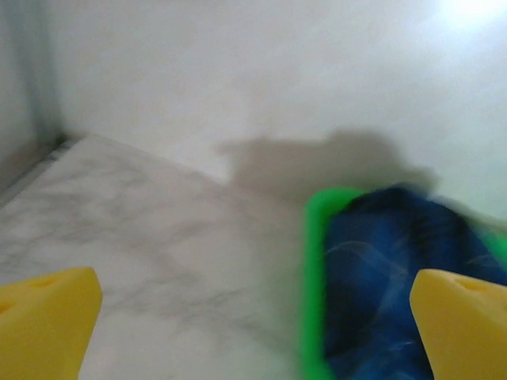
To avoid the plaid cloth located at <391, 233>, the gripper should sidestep left.
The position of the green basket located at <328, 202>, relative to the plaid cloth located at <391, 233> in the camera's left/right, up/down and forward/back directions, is 48 mm to the left, 28 mm up and 59 mm forward.
